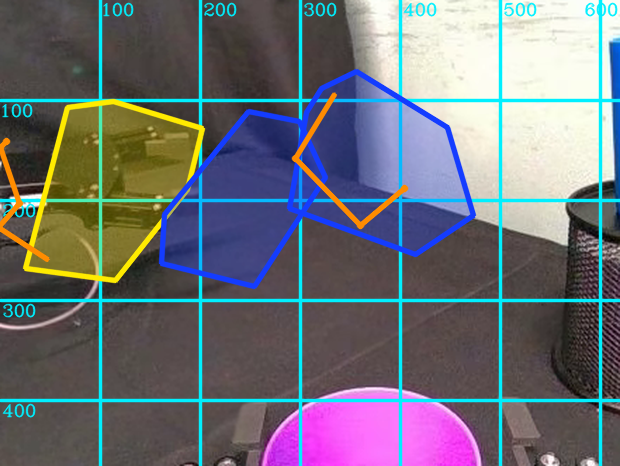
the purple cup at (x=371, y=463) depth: 17 cm.
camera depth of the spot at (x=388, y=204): 60 cm.
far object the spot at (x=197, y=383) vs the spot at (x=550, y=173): The spot at (x=550, y=173).
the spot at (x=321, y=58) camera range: 88 cm.
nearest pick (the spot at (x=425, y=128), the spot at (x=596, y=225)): The spot at (x=596, y=225).
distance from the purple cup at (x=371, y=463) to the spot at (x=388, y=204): 45 cm.
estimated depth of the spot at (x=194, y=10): 79 cm.
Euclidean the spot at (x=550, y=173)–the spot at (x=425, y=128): 27 cm.
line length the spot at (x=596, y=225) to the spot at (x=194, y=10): 69 cm.
